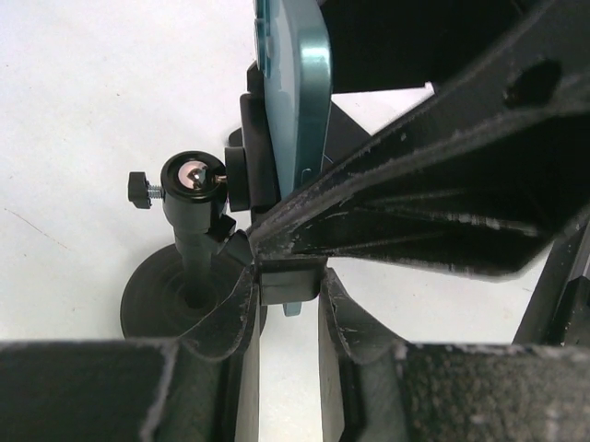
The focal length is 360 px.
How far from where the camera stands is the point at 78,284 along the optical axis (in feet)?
0.901

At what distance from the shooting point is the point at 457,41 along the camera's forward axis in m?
0.135

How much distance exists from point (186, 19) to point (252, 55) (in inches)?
3.89

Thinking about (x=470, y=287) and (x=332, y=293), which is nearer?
(x=332, y=293)

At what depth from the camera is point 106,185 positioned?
32.1 cm

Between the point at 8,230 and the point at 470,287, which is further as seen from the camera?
the point at 470,287

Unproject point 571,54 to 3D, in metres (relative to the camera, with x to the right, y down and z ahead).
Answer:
(0.041, -0.026, 0.054)

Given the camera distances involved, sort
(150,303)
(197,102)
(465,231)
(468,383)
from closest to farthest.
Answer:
(468,383)
(465,231)
(150,303)
(197,102)

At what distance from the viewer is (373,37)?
0.140m

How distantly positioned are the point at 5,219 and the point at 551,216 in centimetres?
35.8

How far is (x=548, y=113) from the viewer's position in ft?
0.203

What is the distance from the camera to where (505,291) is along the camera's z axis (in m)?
0.362

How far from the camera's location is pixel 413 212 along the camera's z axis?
9.4 centimetres

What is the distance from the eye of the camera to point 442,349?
34 mm

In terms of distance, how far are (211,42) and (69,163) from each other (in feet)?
0.767

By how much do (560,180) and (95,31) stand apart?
0.493m

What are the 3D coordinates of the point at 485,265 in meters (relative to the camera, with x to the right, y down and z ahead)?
(0.049, 0.011, 0.093)
